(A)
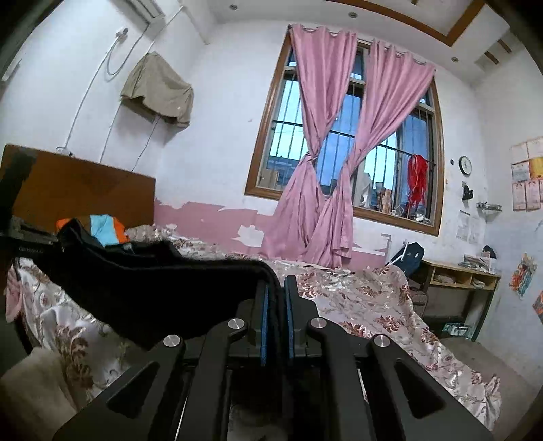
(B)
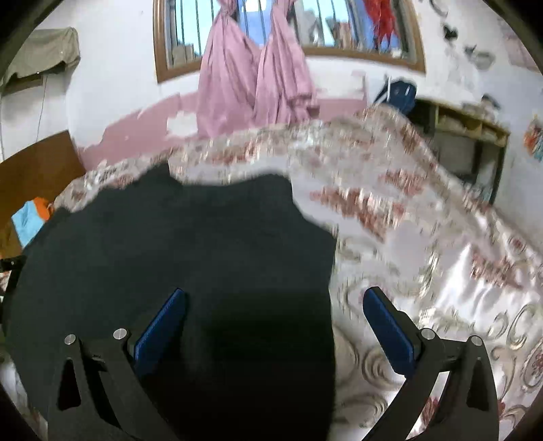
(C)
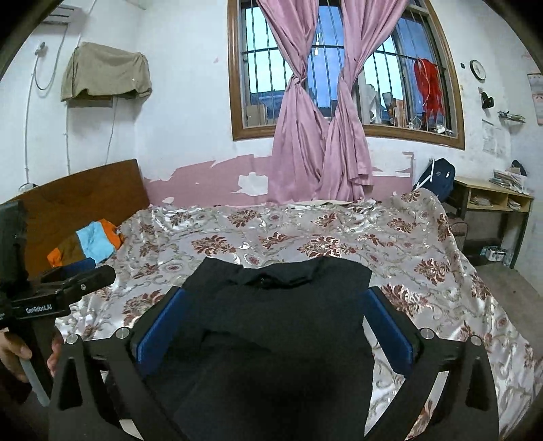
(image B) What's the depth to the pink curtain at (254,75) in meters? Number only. 0.89
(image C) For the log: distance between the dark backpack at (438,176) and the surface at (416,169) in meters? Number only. 0.20
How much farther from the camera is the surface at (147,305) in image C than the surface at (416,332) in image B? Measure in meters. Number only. 0.39
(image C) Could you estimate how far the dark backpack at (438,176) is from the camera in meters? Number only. 0.97
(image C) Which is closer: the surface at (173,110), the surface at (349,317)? surface at (349,317)
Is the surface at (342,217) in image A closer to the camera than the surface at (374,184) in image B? No
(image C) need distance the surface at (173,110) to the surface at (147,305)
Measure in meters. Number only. 1.43
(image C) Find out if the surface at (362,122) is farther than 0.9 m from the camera Yes
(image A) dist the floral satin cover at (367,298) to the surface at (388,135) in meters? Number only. 1.34
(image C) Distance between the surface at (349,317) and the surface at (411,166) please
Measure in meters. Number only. 1.27
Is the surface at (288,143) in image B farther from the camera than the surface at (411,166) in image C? No
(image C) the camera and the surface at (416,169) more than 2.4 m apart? No
